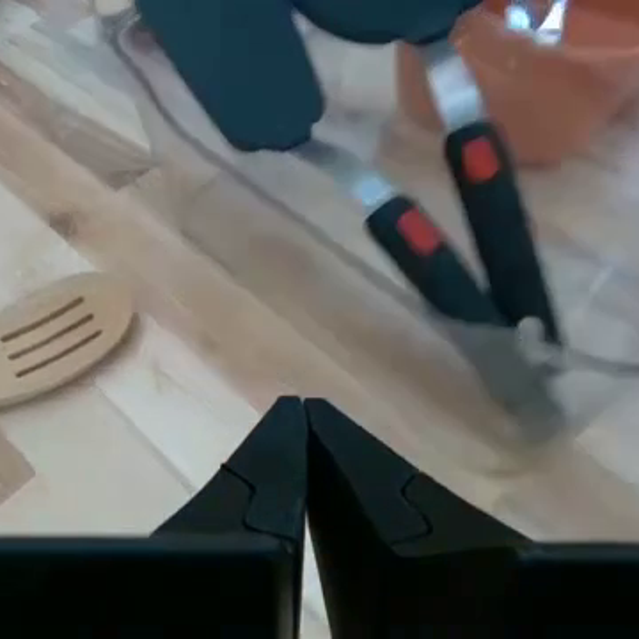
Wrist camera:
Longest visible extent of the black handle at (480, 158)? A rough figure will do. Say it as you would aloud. Eighty-nine millimetres.
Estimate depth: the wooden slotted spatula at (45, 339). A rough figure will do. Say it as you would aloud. Two hundred eighty-five millimetres.
